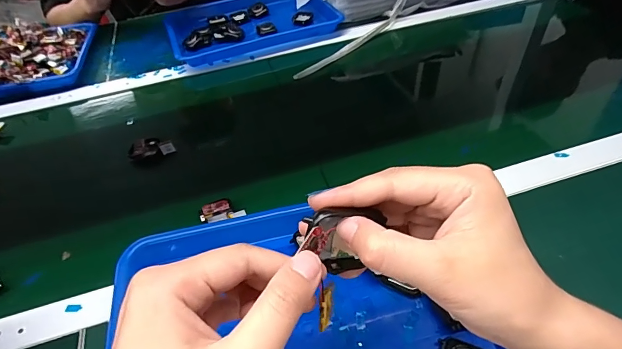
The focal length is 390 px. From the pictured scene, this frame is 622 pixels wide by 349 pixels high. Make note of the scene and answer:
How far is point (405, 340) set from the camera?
0.324m

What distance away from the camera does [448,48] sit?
897mm

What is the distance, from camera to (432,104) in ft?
6.284

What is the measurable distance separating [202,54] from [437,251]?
659 mm

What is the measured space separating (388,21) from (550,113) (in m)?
0.644

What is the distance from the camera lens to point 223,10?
884 millimetres

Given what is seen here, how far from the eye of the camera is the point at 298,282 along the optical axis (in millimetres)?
161

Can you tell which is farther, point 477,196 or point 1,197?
point 1,197

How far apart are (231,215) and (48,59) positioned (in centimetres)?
58.1

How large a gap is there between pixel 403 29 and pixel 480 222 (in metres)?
0.695

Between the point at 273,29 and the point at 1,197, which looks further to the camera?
the point at 1,197

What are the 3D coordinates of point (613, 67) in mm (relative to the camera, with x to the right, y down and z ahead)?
(813, -288, 1037)

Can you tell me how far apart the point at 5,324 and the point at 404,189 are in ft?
1.400

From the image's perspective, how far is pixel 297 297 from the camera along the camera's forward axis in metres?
0.156

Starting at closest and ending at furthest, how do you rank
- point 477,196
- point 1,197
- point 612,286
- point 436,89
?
point 477,196 → point 612,286 → point 1,197 → point 436,89

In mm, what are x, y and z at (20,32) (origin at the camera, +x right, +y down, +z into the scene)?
(-583, -285, 774)

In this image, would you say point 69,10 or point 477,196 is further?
point 69,10

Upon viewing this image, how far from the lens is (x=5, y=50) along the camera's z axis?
718 mm

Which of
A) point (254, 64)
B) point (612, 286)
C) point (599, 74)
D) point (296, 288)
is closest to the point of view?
point (296, 288)

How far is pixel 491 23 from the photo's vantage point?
88.6 cm

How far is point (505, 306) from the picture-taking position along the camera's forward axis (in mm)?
172

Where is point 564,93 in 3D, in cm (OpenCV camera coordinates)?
(71.5, -23.0, 108.9)

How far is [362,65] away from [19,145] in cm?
70.7
